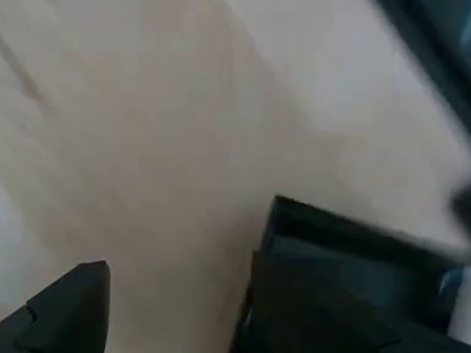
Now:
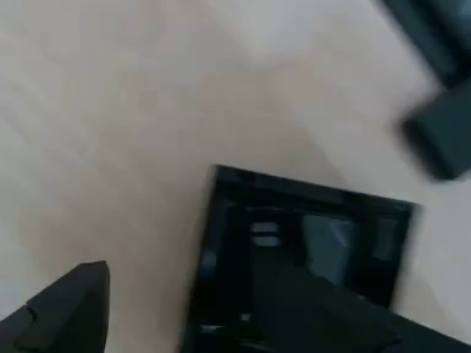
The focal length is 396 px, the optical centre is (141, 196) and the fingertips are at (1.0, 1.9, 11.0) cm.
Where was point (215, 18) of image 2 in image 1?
[283, 87]
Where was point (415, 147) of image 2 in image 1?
[465, 221]
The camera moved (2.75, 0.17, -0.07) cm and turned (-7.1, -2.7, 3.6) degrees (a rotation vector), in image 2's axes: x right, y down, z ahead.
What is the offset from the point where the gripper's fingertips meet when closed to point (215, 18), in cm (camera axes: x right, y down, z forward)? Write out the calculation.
Same point in image 1: (283, 87)
Lens distortion: small
Corrected for the turn = (283, 87) rotated by (7.1, 2.7, -3.6) degrees = (302, 19)
Shift in x = 302 − 215 = 87 px
Pixels from centre = 302 − 141 = 161 px
Depth = (focal length × move right − pixels from centre × move ahead) / shift = (396 × 2.75 − 161 × (-0.07)) / 87 = (1089 − (-11.27)) / 87 = 1100.27 / 87 = 12.6 cm
Right of the camera = (x − centre x) × depth / focal length = (215 − 141) × 12.6 / 396 = 2.4 cm
Down from the camera = (y − centre y) × depth / focal length = (18 − 196) × 12.6 / 396 = -5.7 cm
Offset = (right, down, depth) − fingertips = (2.4, -5.7, 12.6) − (1.0, 1.9, 11.0) = (1.4, -7.6, 1.6) cm
Between the fingers? no
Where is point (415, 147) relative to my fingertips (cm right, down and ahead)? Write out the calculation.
Same point in image 1: (465, 221)
Lens distortion: small
Corrected for the turn = (465, 221) rotated by (7.1, 2.7, -3.6) degrees = (498, 150)
Shift in x = 498 − 415 = 83 px
Pixels from centre = 498 − 141 = 357 px
Depth = (focal length × move right − pixels from centre × move ahead) / shift = (396 × 2.75 − 357 × (-0.07)) / 83 = (1089 − (-24.99)) / 83 = 1113.99 / 83 = 13.4 cm
Right of the camera ≈ 9.4 cm
Down from the camera ≈ -1.7 cm
Offset = (right, down, depth) − fingertips = (9.4, -1.7, 13.4) − (1.0, 1.9, 11.0) = (8.4, -3.6, 2.4) cm
Between the fingers? no
